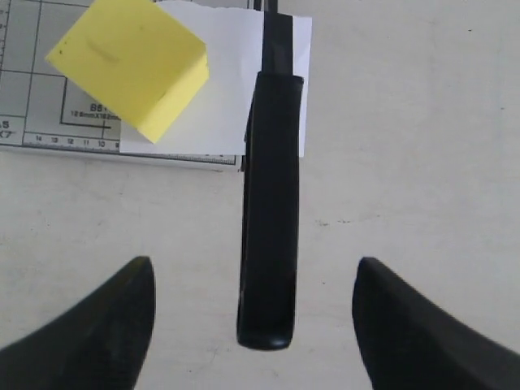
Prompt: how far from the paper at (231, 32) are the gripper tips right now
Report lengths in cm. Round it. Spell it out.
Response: twenty-one centimetres

